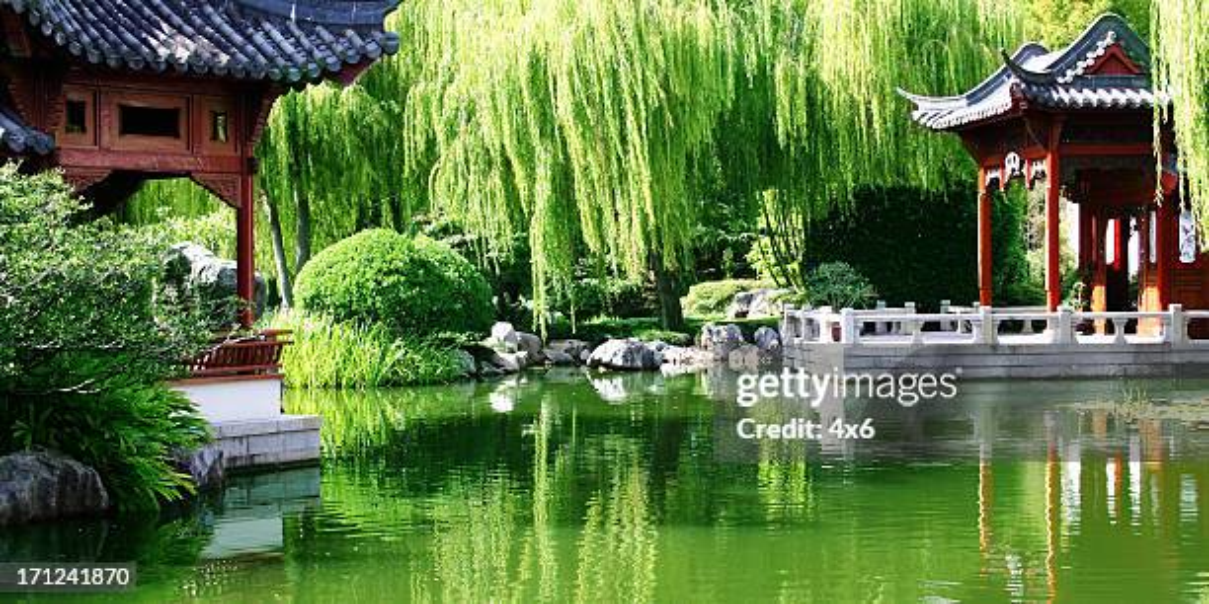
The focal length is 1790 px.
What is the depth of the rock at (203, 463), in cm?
1139.1
